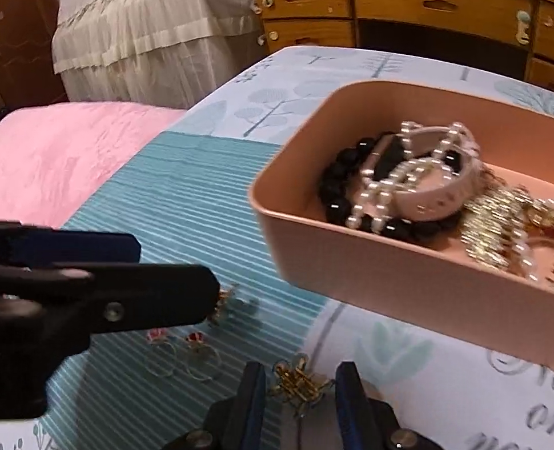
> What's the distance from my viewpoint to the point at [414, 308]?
4.9in
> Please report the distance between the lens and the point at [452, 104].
7.1in
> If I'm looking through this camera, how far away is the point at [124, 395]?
5.4in
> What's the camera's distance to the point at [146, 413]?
5.1in
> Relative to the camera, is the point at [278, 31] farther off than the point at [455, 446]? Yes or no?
Yes
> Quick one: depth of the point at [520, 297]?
3.6in
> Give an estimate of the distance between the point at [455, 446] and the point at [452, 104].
7.0in
